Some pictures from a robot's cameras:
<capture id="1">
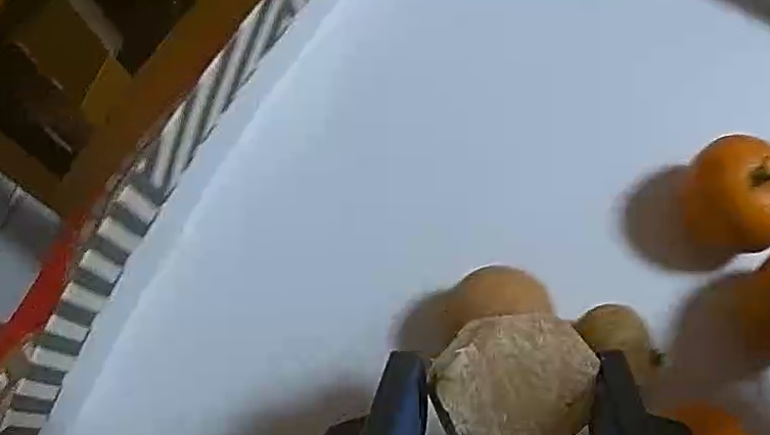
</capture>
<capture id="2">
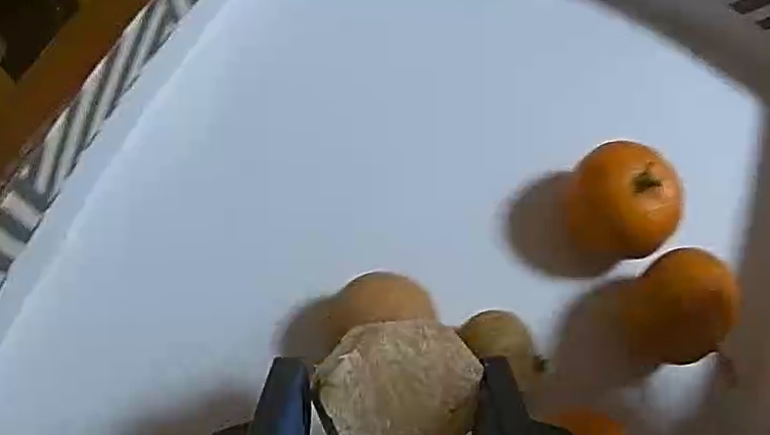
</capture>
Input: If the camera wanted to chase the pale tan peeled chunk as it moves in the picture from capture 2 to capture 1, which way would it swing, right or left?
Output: right
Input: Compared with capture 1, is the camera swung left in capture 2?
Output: no
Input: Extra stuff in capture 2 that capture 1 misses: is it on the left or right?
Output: right
